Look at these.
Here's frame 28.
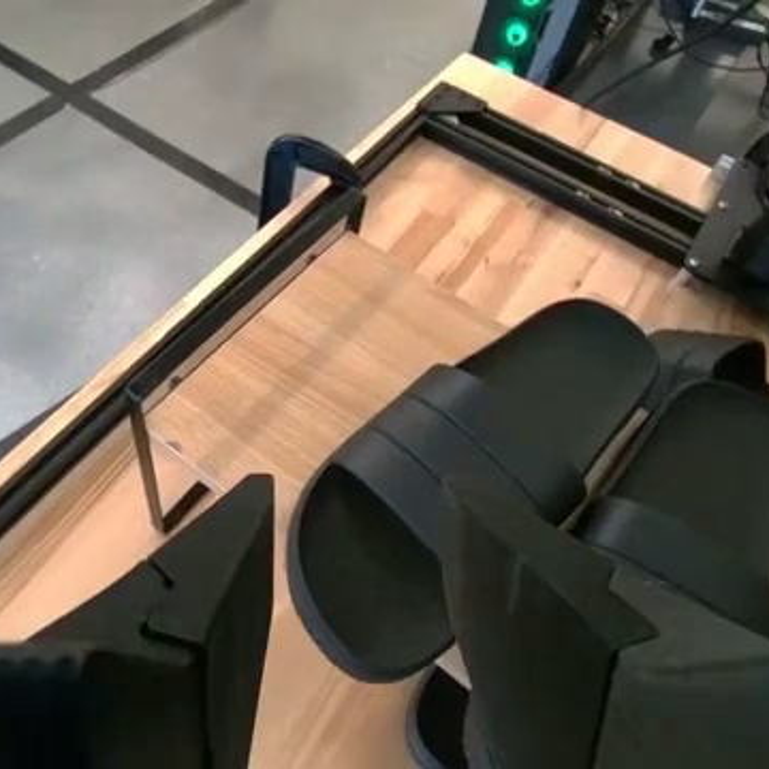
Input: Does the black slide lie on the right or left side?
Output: Right.
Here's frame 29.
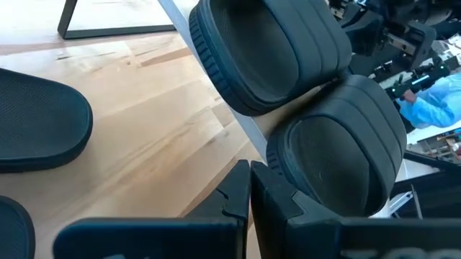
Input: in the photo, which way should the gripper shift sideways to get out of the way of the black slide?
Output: Right.
